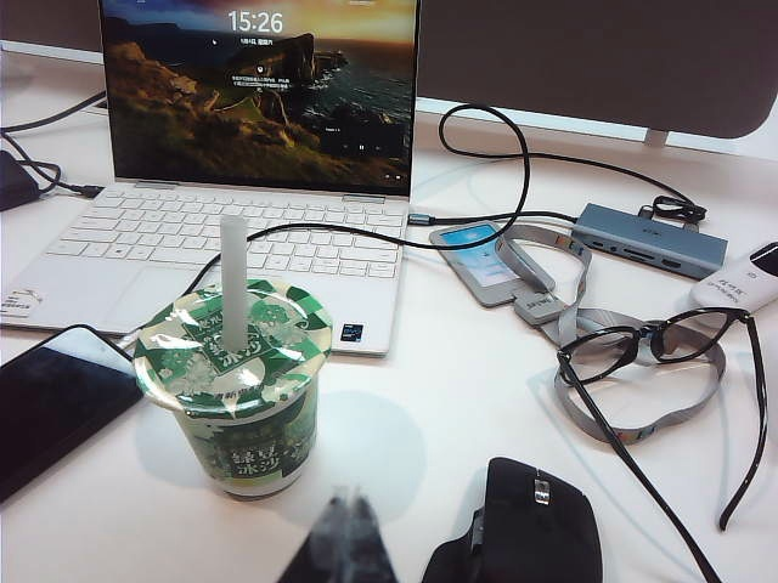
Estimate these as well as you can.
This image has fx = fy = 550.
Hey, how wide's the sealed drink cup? 3.3 inches
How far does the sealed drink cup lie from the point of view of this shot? 9.3 inches
